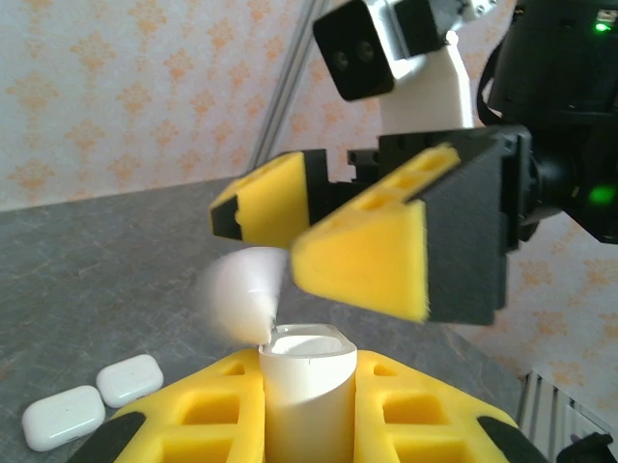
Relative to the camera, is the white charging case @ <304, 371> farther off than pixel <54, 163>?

No

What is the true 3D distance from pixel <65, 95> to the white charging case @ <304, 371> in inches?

Roughly 23.8 inches

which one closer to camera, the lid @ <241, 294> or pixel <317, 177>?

The lid @ <241, 294>

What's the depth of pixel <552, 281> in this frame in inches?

Roughly 25.4 inches

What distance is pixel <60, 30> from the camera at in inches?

Roughly 18.8 inches

